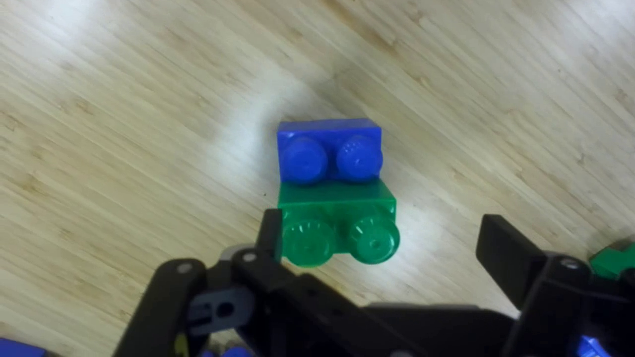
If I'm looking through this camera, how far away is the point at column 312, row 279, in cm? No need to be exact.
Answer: The camera is 10 centimetres from the point at column 312, row 279.
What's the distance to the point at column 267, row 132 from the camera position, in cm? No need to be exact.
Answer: Close to 25 centimetres.
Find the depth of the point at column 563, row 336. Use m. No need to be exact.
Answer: 0.07 metres.
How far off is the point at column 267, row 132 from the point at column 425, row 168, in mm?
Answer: About 115 millimetres, straight-line.
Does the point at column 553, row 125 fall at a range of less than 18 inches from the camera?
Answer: Yes
